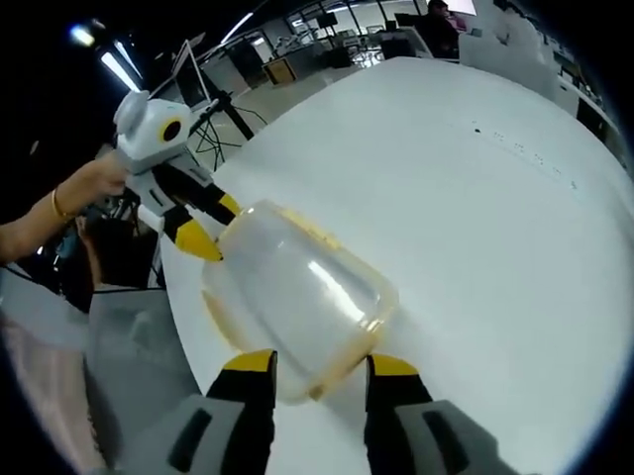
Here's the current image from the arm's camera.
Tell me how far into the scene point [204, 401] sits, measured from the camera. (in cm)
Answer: around 5.1 centimetres
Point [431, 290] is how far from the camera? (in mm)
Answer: around 174 millimetres
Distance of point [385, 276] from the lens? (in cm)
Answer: around 19.7 centimetres
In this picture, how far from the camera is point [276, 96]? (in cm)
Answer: around 320.9 centimetres
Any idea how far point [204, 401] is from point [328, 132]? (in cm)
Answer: around 43.3 centimetres
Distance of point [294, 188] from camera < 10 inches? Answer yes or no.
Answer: no
